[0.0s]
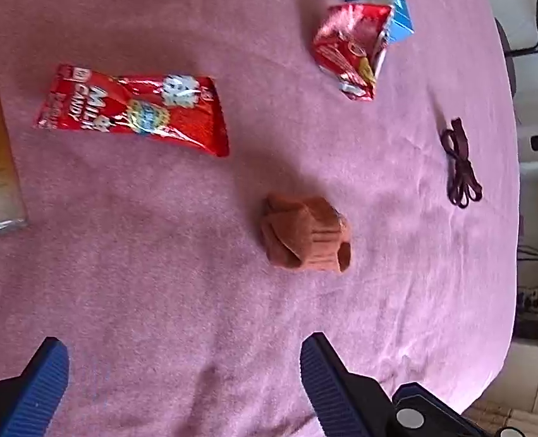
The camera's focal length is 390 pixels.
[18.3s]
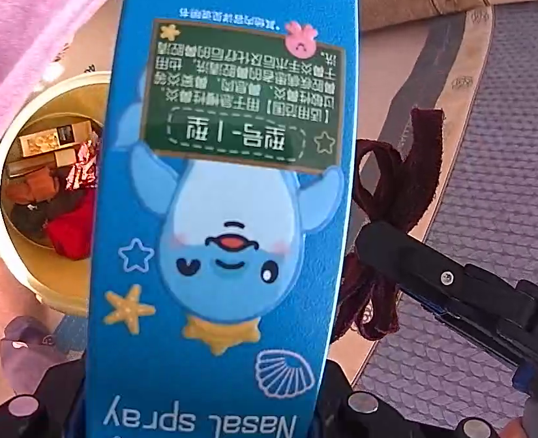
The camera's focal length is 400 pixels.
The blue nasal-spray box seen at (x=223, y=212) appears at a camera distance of 6.9 centimeters.
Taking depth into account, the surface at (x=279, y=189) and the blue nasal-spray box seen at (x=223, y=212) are 1.1 centimeters apart.
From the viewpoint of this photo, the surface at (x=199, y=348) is 6.9 centimeters away.
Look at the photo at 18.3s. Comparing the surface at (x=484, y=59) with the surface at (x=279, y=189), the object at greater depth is the surface at (x=484, y=59).
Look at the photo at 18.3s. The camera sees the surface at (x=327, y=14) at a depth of 7.1 centimeters.
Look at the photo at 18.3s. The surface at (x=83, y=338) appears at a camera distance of 69.2 centimeters.
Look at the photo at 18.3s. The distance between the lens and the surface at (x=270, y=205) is 7.1 centimeters.
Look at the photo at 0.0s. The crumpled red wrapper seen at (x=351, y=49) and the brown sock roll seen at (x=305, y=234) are 16.1 centimeters apart.
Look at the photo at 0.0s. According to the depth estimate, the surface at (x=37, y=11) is 16.7 centimeters from the camera.
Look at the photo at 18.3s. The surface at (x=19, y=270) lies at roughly 36.5 centimeters from the camera.
